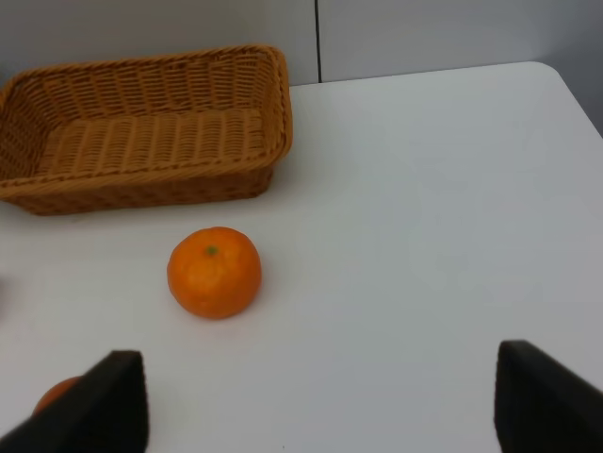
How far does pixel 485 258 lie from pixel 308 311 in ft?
0.517

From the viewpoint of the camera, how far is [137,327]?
0.462m

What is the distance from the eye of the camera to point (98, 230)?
54.4 cm

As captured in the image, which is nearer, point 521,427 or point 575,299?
point 521,427

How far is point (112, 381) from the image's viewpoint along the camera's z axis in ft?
0.337

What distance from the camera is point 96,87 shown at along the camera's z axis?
634mm

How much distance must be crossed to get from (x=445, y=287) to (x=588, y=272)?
116mm

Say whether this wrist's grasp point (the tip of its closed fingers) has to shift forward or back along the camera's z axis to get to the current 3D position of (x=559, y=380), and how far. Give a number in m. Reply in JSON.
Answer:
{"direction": "back", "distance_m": 0.023}

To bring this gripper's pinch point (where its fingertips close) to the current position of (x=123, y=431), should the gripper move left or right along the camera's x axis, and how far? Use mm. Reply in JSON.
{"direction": "left", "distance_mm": 38}

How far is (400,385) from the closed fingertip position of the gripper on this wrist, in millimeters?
306

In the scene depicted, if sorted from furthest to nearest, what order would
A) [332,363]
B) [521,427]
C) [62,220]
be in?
[62,220], [332,363], [521,427]

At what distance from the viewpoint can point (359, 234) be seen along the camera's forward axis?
51.4 cm

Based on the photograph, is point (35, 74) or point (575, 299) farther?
point (35, 74)

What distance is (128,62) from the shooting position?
618 millimetres

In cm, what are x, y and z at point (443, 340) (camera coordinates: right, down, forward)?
(10.8, 8.3, 43.0)

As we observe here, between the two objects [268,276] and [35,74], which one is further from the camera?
[35,74]

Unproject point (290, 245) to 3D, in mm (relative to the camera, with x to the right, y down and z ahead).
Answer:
(-8, 14, 511)

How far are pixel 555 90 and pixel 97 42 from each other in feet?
1.680

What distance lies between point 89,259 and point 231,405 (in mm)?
206

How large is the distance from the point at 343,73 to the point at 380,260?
11.31 inches

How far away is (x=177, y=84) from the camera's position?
0.634 m

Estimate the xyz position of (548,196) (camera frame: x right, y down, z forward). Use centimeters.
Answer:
(22.9, -3.1, 52.7)

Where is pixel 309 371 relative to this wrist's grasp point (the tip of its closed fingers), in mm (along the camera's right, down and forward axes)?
(3, 74, 301)

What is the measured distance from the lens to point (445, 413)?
1.279 feet

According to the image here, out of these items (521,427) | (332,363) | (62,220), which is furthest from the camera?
(62,220)

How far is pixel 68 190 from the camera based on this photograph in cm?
49.4

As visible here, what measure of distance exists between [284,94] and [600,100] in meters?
0.447
